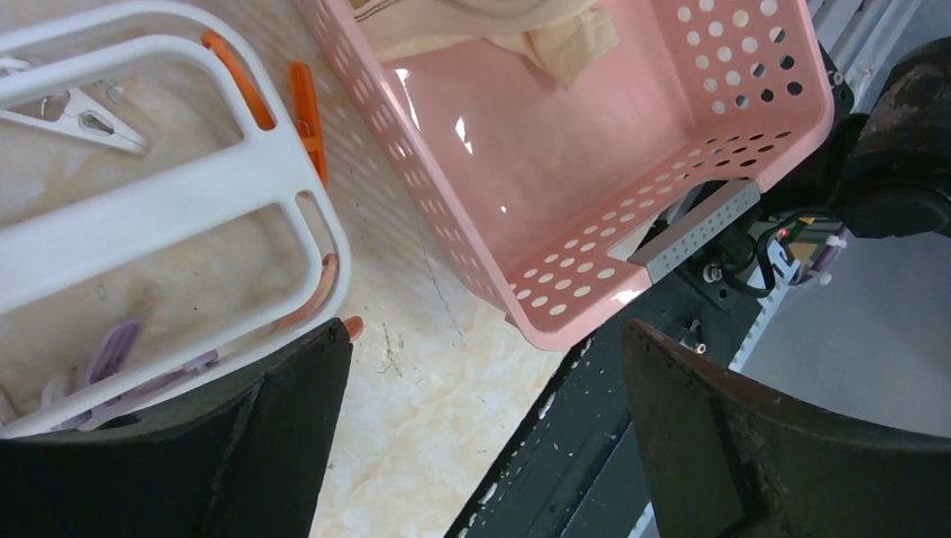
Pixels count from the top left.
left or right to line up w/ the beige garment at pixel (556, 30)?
Right.
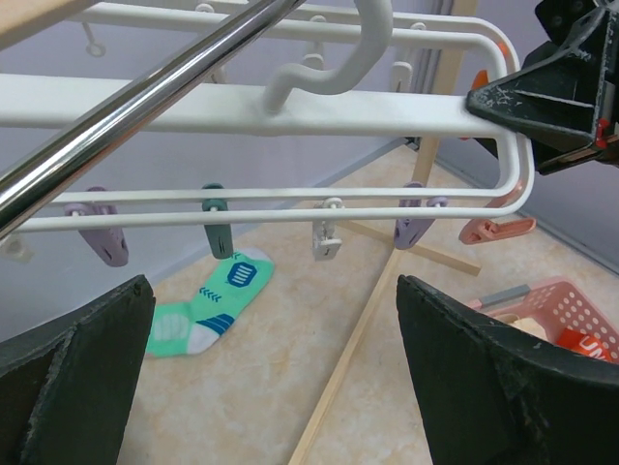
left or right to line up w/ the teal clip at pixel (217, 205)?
Left.
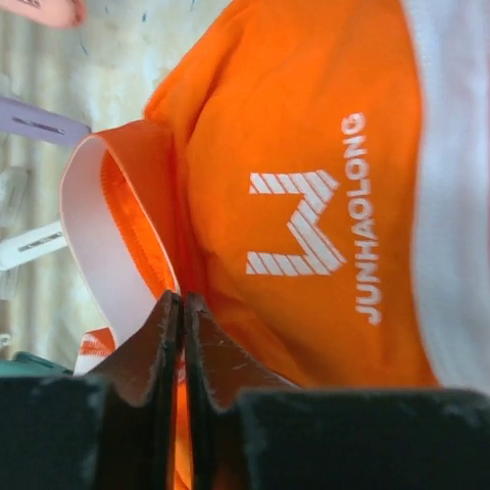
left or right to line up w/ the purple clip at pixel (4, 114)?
Left.
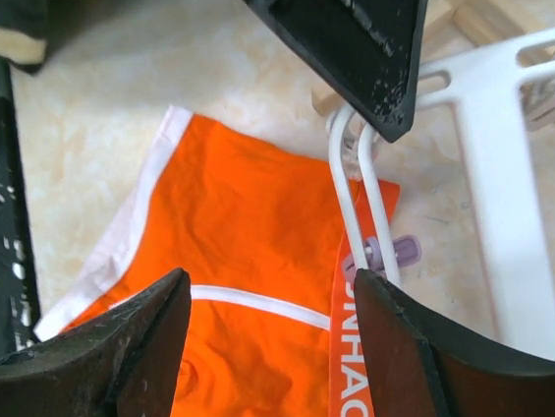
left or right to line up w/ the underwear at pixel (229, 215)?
Left.
